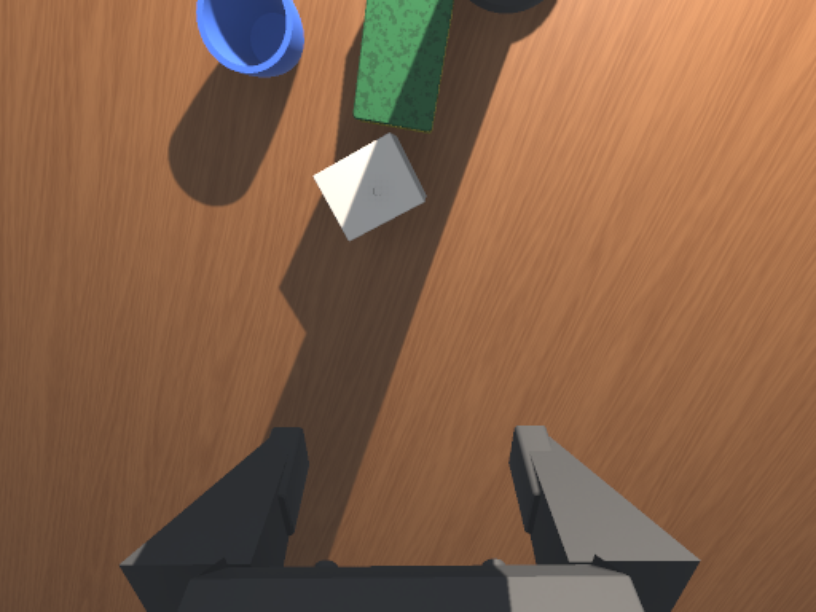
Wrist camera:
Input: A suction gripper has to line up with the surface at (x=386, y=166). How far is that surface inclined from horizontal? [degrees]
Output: 0
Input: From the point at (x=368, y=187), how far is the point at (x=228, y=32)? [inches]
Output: 5.7
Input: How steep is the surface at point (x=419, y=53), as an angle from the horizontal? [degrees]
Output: 0
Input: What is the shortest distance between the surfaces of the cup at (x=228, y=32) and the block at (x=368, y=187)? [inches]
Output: 2.8
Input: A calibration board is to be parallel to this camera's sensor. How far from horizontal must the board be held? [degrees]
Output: 18
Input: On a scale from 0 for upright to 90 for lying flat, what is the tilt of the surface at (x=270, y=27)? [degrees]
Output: 90
